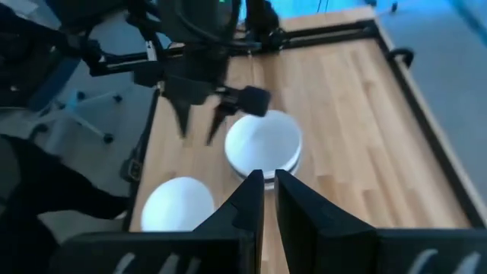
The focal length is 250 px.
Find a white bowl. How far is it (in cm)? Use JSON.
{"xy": [179, 205], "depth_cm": 57.4}
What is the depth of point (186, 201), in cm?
57.4
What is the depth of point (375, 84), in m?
0.73
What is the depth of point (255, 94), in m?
0.34
